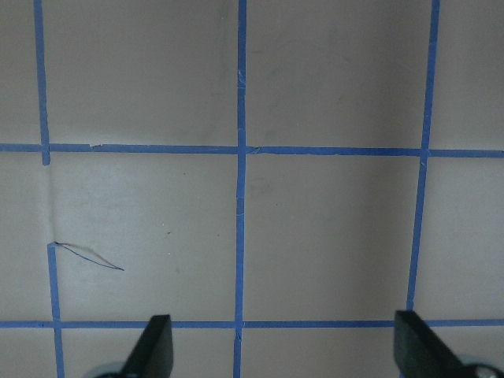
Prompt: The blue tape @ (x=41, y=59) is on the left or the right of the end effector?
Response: Going by the photo, left.

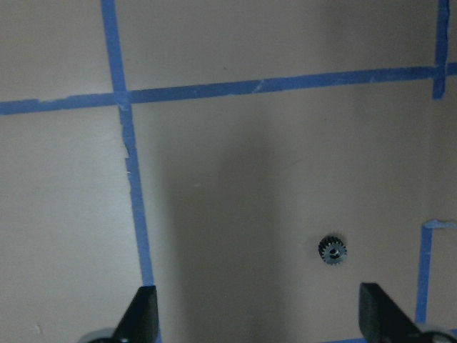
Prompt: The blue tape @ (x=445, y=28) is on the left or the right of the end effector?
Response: Going by the photo, right.

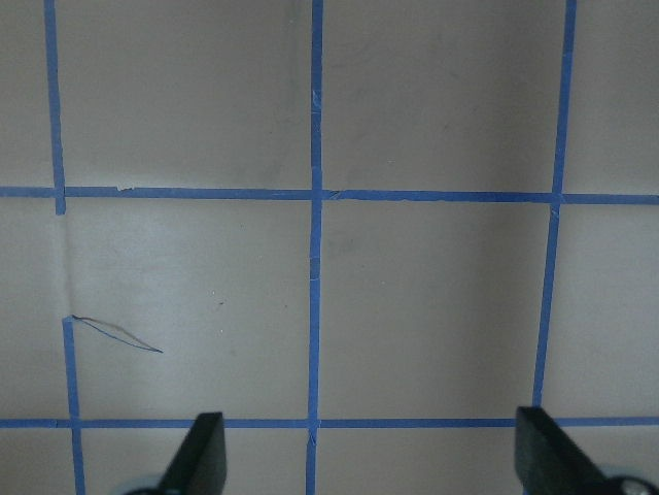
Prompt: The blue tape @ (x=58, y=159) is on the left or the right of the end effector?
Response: Going by the photo, left.

